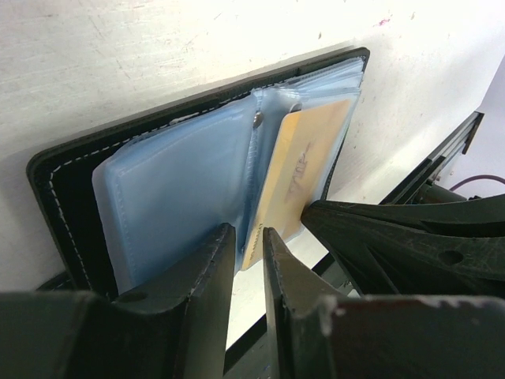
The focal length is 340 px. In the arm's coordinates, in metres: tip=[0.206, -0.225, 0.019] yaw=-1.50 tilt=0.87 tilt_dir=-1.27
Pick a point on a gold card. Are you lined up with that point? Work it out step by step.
Gold card: at (311, 126)
Going straight down, the gripper lands at: (239, 227)
Error right in the picture ≈ 0.042 m
Error up in the picture ≈ 0.035 m
Picture right, in the arm's axes = (cos(yaw), sin(yaw)) = (cos(-1.50), sin(-1.50)) = (0.071, -0.997)
Picture up, in the arm's axes = (-sin(yaw), cos(yaw)) = (0.997, 0.071)
Move = error right × picture right + error up × picture up = 0.042 × (0.071, -0.997) + 0.035 × (0.997, 0.071) = (0.038, -0.039) m
New position = tip + move = (0.206, -0.225) + (0.038, -0.039) = (0.244, -0.264) m
Length of the move = √(0.038² + (-0.039)²) = 0.054 m
Lined up (within 0.02 m)? 0.054 ≥ 0.02, so no
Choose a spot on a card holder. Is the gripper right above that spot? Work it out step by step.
Card holder: at (60, 169)
Going straight down, the gripper lands at: (239, 227)
Error right in the picture ≈ -0.056 m
Error up in the picture ≈ 0.062 m
Picture right, in the arm's axes = (cos(yaw), sin(yaw)) = (cos(-1.50), sin(-1.50)) = (0.071, -0.997)
Picture up, in the arm's axes = (-sin(yaw), cos(yaw)) = (0.997, 0.071)
Move = error right × picture right + error up × picture up = -0.056 × (0.071, -0.997) + 0.062 × (0.997, 0.071) = (0.058, 0.060) m
New position = tip + move = (0.206, -0.225) + (0.058, 0.060) = (0.264, -0.165) m
Length of the move = √(0.058² + 0.060²) = 0.083 m
Lined up (within 0.02 m)? 0.083 ≥ 0.02, so no
